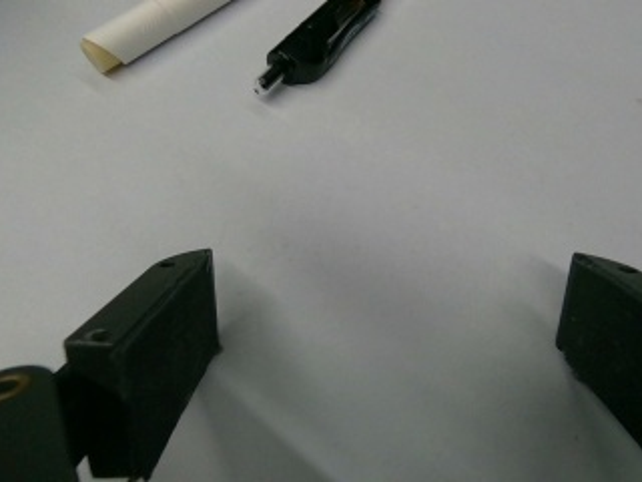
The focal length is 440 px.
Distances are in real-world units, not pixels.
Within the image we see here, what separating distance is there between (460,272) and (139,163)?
86 millimetres

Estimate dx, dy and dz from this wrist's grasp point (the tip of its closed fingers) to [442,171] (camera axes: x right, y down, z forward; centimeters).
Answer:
(1.7, -2.7, 0.0)

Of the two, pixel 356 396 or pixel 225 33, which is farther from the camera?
pixel 225 33

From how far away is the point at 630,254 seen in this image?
0.10 metres

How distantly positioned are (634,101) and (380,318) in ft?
0.38

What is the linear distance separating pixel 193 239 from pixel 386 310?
1.85 inches

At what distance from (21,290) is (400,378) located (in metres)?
0.08

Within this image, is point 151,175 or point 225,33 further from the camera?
point 225,33

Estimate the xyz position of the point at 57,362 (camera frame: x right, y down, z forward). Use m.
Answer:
(-0.053, 0.024, 0.089)

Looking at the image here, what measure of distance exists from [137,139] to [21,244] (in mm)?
39

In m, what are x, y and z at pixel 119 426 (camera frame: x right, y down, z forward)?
(-0.028, 0.026, 0.061)

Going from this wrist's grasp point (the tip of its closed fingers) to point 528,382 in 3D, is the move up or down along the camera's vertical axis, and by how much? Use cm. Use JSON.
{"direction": "down", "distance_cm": 2.0}

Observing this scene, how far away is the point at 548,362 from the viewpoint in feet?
0.28

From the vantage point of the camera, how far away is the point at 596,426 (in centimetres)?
7.9

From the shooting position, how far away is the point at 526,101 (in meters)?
0.14

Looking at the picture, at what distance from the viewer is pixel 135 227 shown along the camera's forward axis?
0.10 meters

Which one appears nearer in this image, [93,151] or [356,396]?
[356,396]

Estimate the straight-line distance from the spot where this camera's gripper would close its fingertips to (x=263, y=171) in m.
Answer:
0.04

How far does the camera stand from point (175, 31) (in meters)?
0.15

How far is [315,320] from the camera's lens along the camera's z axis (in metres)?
0.09

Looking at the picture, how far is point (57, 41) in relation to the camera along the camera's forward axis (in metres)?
0.16

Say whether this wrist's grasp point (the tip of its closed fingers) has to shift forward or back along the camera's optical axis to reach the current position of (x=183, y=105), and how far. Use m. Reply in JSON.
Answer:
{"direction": "forward", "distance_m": 0.027}

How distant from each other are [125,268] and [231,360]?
0.03 m

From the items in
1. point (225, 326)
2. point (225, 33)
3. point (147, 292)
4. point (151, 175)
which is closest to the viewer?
point (147, 292)

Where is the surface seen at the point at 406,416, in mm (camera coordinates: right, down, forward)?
(16, 33, 82)

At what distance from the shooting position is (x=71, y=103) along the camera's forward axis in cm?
14.1

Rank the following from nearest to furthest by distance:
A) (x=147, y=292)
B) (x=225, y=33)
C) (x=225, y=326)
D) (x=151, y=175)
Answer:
(x=147, y=292), (x=225, y=326), (x=151, y=175), (x=225, y=33)
